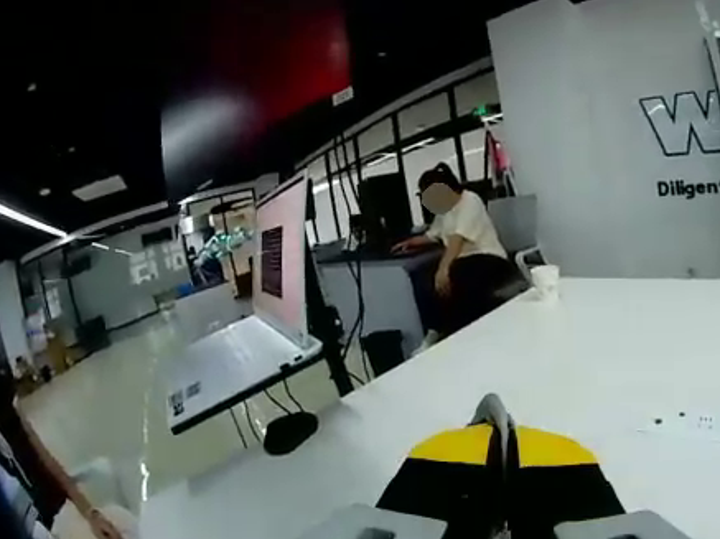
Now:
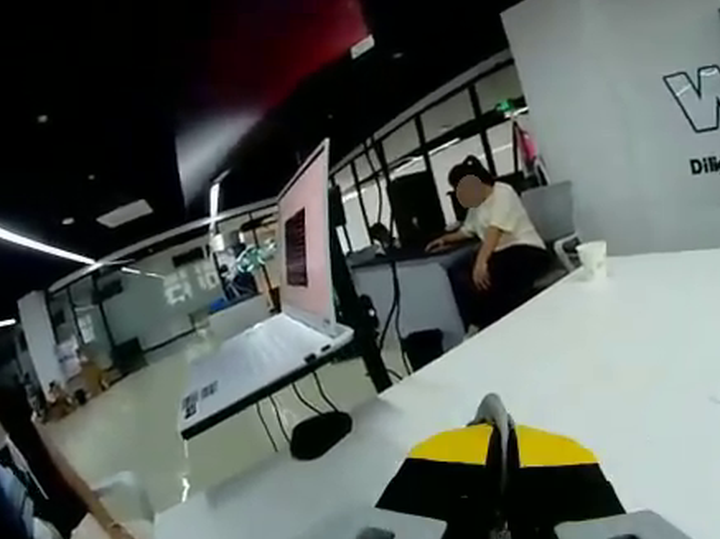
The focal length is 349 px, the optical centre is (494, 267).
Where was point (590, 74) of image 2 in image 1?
[568, 91]
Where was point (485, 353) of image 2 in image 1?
[441, 364]
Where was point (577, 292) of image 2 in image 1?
[530, 311]
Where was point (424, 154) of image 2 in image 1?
[397, 151]
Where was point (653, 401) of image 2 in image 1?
[577, 423]
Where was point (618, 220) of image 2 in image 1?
[580, 235]
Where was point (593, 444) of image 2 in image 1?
hidden
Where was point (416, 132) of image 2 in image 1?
[391, 129]
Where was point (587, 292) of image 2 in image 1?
[539, 311]
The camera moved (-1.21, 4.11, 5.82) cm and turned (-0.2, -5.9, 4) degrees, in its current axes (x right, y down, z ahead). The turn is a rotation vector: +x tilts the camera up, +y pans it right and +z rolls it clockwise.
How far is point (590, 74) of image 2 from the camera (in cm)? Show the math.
In image 1: (568, 91)
Lens distortion: too large to triangulate
Depth by eye ≈ 220.9 cm
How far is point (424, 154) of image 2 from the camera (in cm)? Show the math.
In image 1: (397, 151)
Lens distortion: too large to triangulate
Depth by eye ≈ 434.9 cm
